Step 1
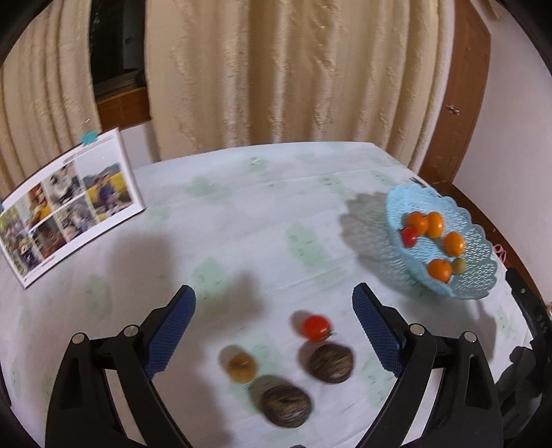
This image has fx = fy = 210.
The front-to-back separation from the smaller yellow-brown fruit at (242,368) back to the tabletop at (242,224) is 14.2 cm.
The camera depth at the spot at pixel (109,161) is 22.9 cm.
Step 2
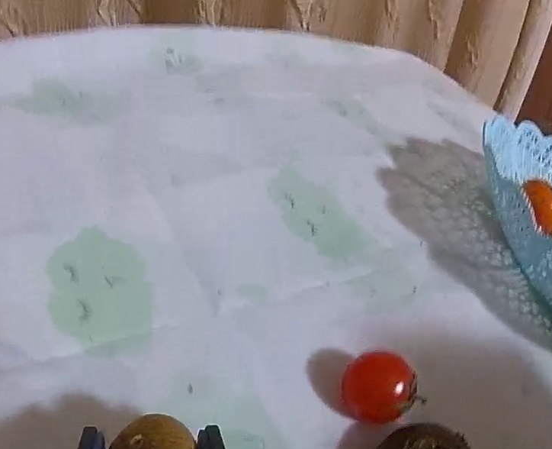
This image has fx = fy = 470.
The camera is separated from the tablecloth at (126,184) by 23.6 cm.
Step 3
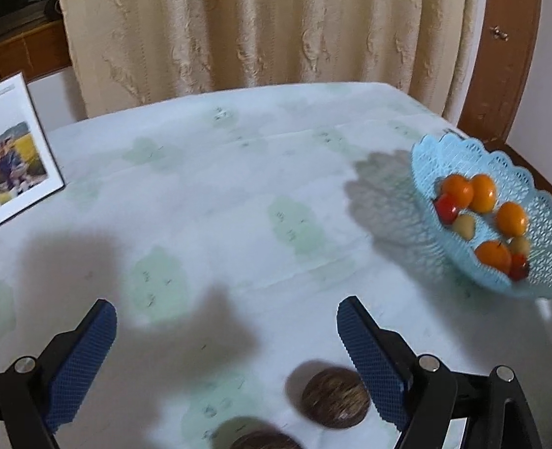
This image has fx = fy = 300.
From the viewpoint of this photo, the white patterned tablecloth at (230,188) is 28.6 cm away.
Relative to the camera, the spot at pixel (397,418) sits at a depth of 6.6 cm.
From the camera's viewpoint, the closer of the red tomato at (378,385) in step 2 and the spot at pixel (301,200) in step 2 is the red tomato at (378,385) in step 2.
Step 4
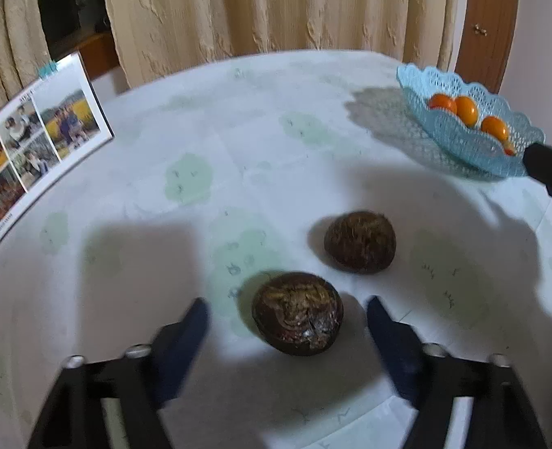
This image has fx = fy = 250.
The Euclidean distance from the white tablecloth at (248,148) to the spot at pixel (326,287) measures 15.0 cm.
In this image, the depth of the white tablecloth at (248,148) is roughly 21.5 cm.
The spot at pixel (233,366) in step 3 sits 17.2 cm from the camera.
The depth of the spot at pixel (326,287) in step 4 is 11.0 cm.
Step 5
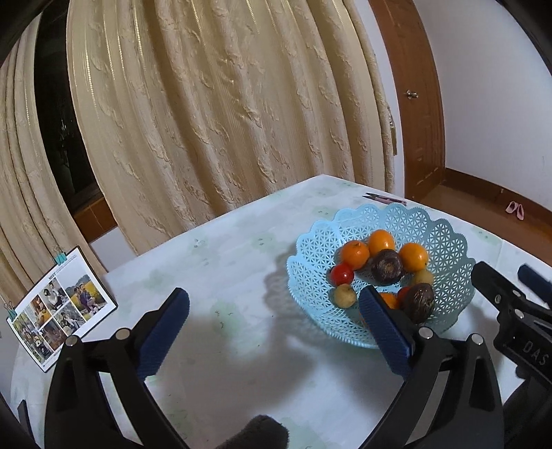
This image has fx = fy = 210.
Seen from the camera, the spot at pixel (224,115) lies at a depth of 60.7 cm.
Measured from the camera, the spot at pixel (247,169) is 69.5 cm away.
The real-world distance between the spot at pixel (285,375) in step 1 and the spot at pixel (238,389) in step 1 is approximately 4.3 cm.
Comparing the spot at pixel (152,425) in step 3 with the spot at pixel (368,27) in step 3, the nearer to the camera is the spot at pixel (152,425) in step 3.
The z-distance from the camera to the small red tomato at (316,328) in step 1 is 16.9 cm.
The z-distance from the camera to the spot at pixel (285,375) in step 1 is 15.3 cm.
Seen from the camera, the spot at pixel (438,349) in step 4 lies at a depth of 6.5 cm.
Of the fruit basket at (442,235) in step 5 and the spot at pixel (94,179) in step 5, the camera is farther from the spot at pixel (94,179) in step 5.
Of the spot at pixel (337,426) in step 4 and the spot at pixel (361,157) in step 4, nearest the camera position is the spot at pixel (337,426) in step 4.
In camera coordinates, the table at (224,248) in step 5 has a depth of 38.8 cm.
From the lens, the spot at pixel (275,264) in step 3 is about 23.0 cm away.
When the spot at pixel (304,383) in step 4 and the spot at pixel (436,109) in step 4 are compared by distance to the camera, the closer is the spot at pixel (304,383) in step 4.
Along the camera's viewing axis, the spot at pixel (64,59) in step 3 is 45.3 cm out.
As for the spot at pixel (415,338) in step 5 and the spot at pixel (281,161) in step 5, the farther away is the spot at pixel (281,161) in step 5.
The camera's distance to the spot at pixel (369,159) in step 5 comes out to 83.8 cm.
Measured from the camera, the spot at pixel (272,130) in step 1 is 56.9 cm away.
